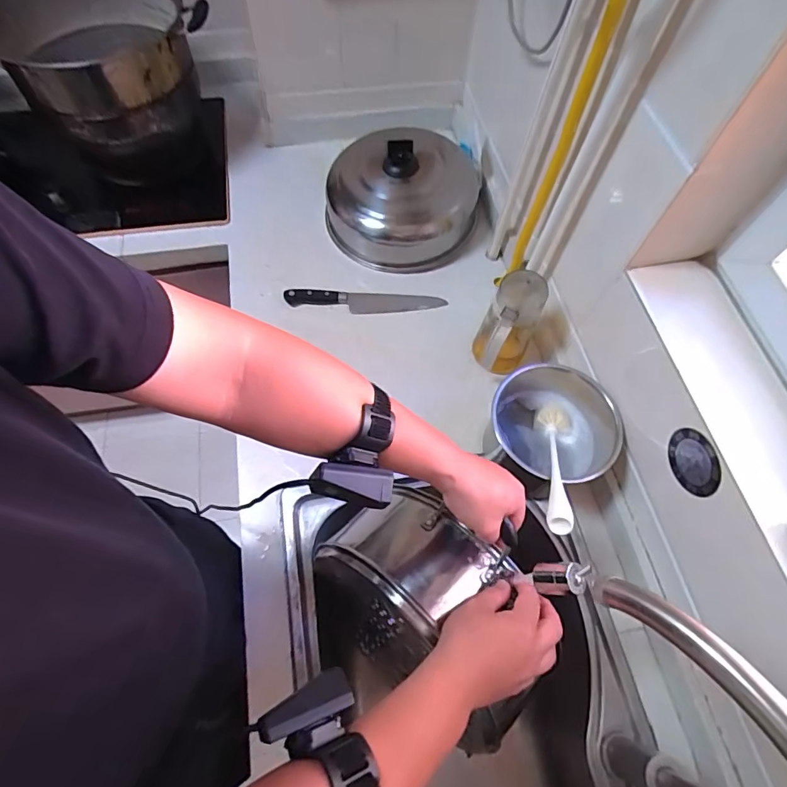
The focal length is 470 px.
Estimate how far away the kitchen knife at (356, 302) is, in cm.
86.1
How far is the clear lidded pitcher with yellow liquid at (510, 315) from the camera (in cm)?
73.4
